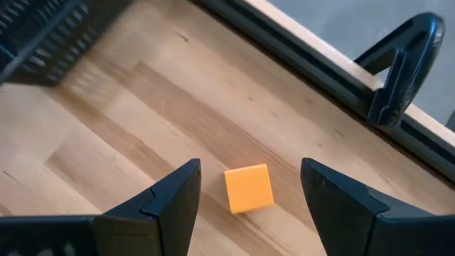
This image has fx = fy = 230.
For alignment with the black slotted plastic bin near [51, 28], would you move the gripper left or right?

left

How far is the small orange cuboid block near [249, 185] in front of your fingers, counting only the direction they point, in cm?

4.0 centimetres

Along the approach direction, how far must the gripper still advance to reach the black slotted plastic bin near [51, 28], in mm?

70 millimetres

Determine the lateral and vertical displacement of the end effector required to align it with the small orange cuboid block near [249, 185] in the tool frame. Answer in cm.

right by 0.1 centimetres; down by 3.7 centimetres

